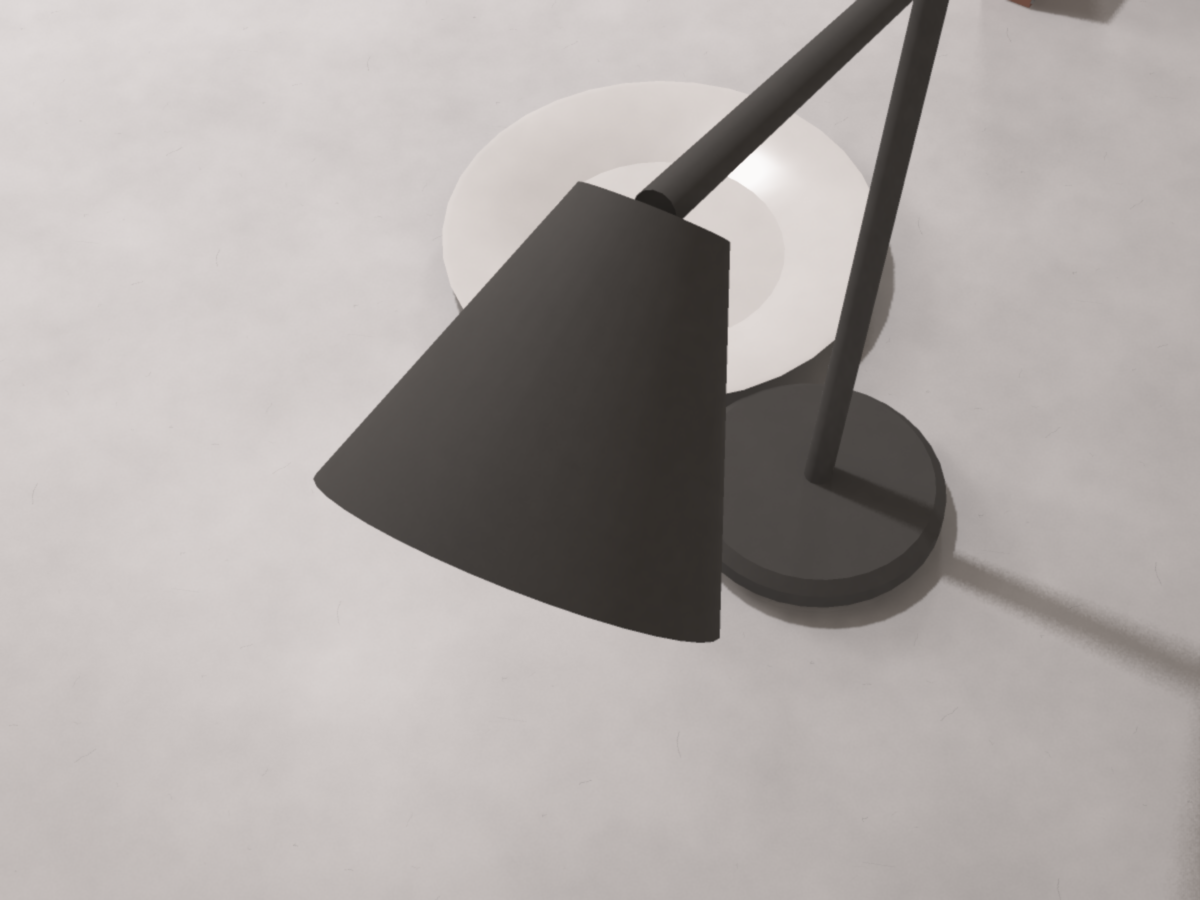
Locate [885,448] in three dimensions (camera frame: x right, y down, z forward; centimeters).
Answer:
(12.1, -0.1, 74.3)

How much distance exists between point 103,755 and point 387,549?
0.141 meters

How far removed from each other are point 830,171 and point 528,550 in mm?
506

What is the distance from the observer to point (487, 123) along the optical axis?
894 mm

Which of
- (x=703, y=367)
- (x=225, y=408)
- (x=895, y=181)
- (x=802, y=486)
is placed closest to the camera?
(x=703, y=367)

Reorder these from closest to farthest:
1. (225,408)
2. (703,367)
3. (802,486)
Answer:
(703,367)
(802,486)
(225,408)

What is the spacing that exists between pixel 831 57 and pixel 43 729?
0.410 metres

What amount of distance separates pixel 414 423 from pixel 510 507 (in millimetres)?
33

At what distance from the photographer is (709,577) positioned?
414 mm

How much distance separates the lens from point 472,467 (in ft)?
1.277

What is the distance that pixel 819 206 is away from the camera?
839mm

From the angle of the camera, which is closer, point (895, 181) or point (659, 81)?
point (895, 181)

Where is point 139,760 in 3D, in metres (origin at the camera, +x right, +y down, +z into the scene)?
(-0.179, 0.121, 0.683)

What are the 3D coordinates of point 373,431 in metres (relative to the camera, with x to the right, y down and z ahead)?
(-0.053, -0.004, 0.411)

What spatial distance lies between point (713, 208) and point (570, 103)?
9.4 centimetres

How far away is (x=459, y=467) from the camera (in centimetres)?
39.0

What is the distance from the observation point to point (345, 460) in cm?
41.1

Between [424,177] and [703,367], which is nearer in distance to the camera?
[703,367]

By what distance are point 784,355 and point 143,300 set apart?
30.2 cm

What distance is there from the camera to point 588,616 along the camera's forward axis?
38.4 centimetres

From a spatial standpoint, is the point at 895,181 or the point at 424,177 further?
the point at 424,177

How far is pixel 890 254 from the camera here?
834 mm

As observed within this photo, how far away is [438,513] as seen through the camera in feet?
1.268
